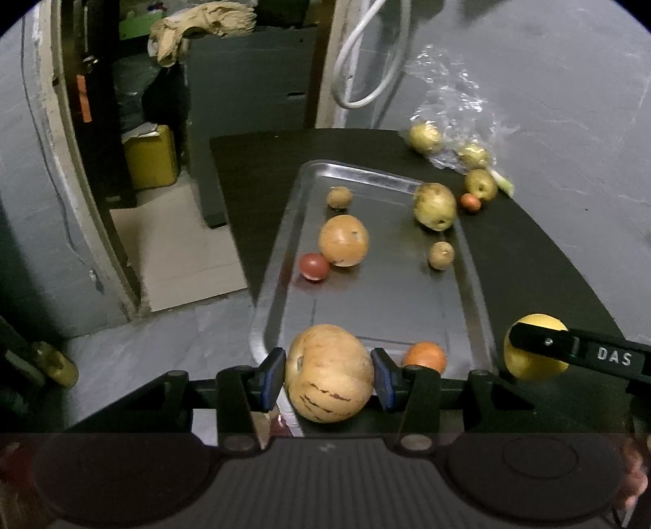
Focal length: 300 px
What's the depth of the spot at [138, 160] in this frame? Give it in mm. No need to be exact. Tell me briefly.
=> 1255 millimetres, roughly.
From where the camera stands, is the spot at [338, 272] or the spot at [448, 73] closer? Answer in a sentence.
=> The spot at [338, 272] is nearer the lens.
Please compare the spot at [412, 68] and the spot at [339, 466] and say which is nearer to the camera. Answer in a sentence.
=> I'd say the spot at [339, 466].
I'd like the distance from the camera to the spot at [492, 66]. Give it in mm. No need to be exact. Answer in a sentence.
=> It's roughly 396 millimetres from the lens.
What's the distance from my viewpoint to the spot at [266, 129]? Give it in mm. No need to be exact. Tell me briefly.
=> Close to 1068 millimetres.
What's the distance between the spot at [448, 73] and the spot at [412, 68]? Give it in mm. No need to be exact. Answer in a sentence.
=> That's roughly 69 millimetres.
